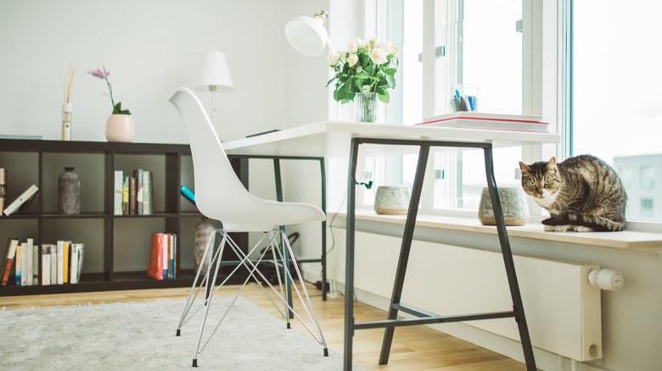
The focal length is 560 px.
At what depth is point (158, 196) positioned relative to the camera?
3.90 metres

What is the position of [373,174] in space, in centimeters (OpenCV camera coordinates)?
(25, -6, 341)

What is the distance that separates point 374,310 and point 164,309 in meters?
1.05

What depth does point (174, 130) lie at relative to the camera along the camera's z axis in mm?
3914

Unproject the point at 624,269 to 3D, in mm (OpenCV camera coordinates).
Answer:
(857, 247, 1645)

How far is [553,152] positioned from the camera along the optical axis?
6.88 ft

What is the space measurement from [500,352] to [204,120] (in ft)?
4.47

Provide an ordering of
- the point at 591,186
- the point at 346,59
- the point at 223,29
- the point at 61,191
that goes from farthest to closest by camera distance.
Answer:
the point at 223,29 > the point at 61,191 > the point at 346,59 > the point at 591,186

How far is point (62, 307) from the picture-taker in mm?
2791

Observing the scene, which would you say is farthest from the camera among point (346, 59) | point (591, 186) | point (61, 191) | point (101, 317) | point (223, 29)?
point (223, 29)

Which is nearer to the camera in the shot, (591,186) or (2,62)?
(591,186)

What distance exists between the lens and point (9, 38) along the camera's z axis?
359cm

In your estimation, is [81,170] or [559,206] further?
[81,170]

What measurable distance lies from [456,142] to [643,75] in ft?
2.16

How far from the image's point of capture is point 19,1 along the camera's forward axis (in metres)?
3.61

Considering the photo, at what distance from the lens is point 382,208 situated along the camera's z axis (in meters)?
2.81

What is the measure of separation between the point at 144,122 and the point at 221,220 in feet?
6.89

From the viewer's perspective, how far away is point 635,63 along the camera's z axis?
1.84m

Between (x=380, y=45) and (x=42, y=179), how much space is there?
2.25m

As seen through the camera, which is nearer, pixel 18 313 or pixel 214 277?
pixel 214 277

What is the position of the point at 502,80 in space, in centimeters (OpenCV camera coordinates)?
(73, -45, 239)

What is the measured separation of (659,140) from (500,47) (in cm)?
84

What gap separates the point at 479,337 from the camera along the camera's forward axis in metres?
2.21
